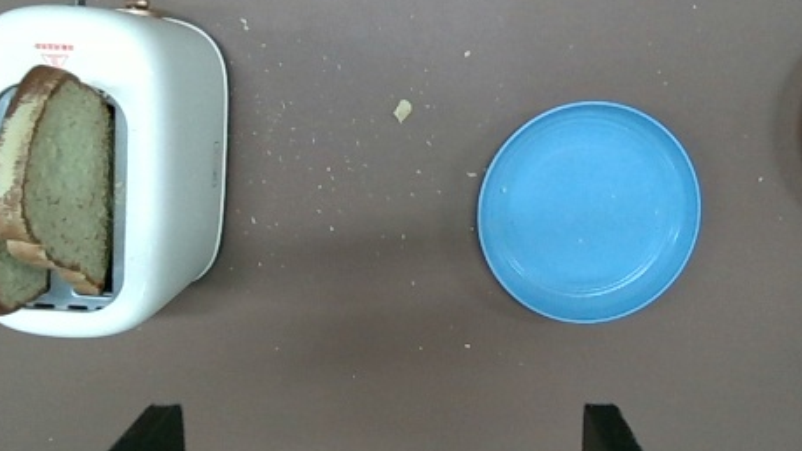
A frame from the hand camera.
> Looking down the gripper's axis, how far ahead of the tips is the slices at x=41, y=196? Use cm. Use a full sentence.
The along-axis distance from the fingertips to the slices at x=41, y=196 works out to 20.5 cm.
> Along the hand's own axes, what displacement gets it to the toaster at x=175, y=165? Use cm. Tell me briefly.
Move 16.7 cm left, 3.4 cm up and 31.2 cm forward.
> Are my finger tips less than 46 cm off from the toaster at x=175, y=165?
Yes
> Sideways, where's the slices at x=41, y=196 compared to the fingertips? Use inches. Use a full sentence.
The lateral offset of the slices at x=41, y=196 from the gripper fingertips is 7.9 in left.
